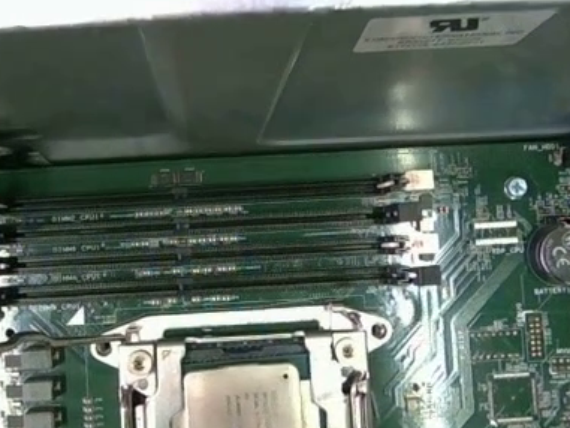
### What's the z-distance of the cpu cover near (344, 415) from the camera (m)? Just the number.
0.199

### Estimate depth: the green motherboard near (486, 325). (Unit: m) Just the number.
0.214

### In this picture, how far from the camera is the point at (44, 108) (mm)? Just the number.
143

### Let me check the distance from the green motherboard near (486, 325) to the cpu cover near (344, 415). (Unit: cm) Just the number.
5.9

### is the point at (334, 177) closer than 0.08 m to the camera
no

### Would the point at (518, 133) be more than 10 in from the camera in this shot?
no

